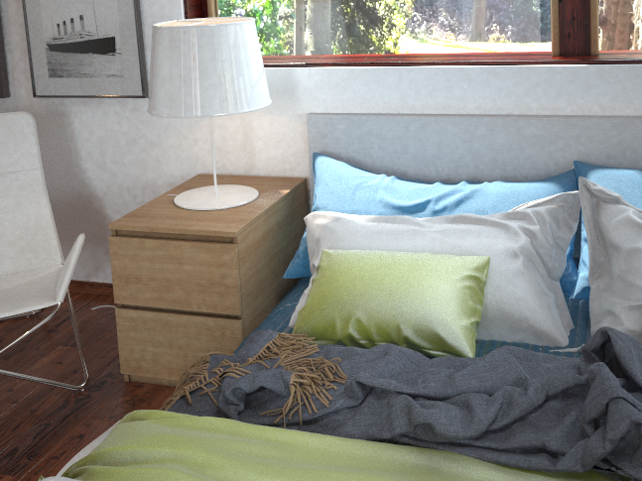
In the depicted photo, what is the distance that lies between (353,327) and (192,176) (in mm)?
1261

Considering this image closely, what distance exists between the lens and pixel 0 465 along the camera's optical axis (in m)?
2.45

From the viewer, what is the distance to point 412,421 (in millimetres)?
1732

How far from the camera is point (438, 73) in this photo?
9.28 feet

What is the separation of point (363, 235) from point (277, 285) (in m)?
0.49

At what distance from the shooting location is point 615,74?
8.70 ft

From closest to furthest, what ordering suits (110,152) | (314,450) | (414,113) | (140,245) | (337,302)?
(314,450), (337,302), (140,245), (414,113), (110,152)

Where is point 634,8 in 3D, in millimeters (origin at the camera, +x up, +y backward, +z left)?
(734, -2693, -1005)

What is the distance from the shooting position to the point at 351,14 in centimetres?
300

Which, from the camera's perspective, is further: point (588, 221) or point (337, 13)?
point (337, 13)

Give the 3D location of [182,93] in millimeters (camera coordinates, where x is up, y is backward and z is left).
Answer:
(441, -2599, 423)

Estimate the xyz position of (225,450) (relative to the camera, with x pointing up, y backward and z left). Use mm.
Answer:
(-382, -1720, 178)

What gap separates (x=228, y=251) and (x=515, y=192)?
87 centimetres

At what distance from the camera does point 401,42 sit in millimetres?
2974

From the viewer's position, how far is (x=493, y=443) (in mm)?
1693

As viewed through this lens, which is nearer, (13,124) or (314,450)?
(314,450)

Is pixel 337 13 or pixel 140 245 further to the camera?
pixel 337 13

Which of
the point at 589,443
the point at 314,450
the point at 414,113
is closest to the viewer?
the point at 589,443

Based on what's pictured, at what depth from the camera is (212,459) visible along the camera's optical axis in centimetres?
169

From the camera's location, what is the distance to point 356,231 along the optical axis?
252 cm

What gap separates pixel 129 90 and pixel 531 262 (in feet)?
5.40

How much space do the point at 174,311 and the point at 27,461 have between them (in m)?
0.56

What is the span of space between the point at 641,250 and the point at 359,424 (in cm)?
90
